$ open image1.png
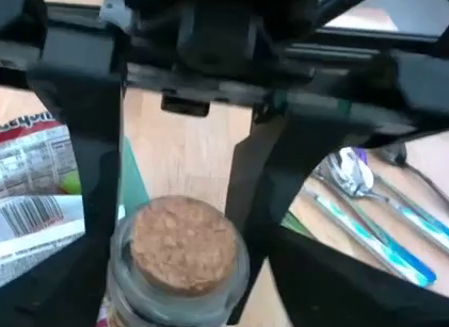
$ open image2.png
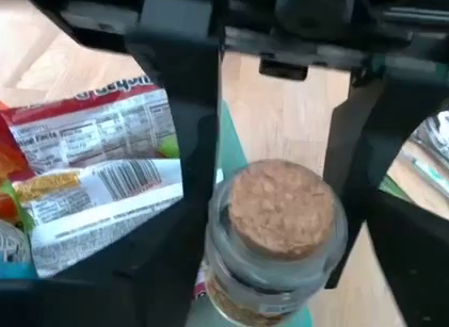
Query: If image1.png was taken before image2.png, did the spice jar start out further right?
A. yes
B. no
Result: B
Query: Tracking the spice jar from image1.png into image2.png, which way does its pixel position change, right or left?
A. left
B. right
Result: B
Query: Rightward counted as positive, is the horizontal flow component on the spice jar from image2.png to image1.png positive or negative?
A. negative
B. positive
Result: A
